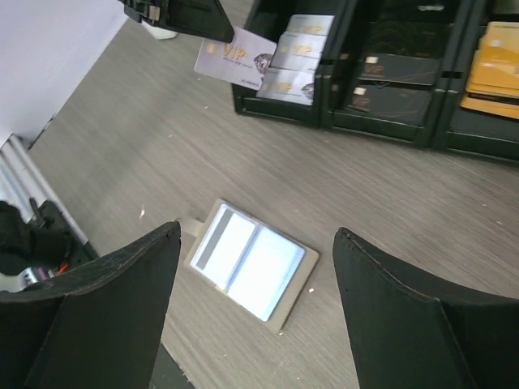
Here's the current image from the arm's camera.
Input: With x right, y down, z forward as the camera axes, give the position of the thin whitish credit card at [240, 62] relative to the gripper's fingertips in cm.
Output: (-1.8, -15.6, 18.2)
